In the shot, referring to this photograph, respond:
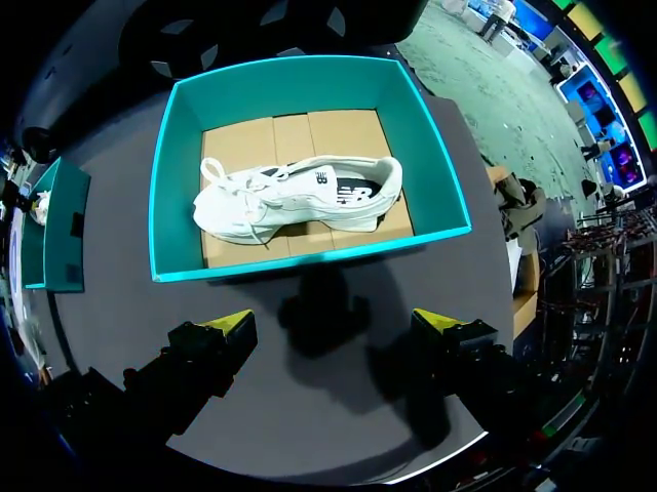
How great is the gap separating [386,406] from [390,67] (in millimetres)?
603

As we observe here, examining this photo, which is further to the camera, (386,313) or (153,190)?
(386,313)

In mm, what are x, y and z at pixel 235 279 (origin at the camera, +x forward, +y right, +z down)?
(310, -151, 67)

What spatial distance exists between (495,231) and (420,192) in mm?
257

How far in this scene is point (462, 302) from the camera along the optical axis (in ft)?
1.17

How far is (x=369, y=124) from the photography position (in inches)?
15.19

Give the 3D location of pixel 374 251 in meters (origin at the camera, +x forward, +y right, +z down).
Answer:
(0.205, 0.039, 0.015)

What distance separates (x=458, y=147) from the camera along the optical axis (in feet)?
1.40

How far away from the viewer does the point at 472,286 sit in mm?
367

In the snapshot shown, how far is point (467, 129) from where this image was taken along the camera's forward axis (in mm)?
447

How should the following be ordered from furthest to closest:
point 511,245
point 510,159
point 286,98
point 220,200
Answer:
point 510,159, point 511,245, point 286,98, point 220,200

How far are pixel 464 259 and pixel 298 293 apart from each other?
319mm

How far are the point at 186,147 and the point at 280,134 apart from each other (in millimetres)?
169

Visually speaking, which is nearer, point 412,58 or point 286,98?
point 286,98

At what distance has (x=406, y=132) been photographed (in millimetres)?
316

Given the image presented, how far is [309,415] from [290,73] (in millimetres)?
570

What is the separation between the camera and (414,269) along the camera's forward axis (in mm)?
353

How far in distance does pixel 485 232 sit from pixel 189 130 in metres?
0.61

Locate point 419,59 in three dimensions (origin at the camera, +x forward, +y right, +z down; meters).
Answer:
(1.537, 0.872, -1.791)

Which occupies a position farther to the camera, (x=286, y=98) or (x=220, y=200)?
(x=286, y=98)

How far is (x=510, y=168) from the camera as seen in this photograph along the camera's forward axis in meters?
1.42

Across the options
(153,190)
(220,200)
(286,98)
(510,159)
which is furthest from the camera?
(510,159)

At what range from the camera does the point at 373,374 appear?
31.2 cm
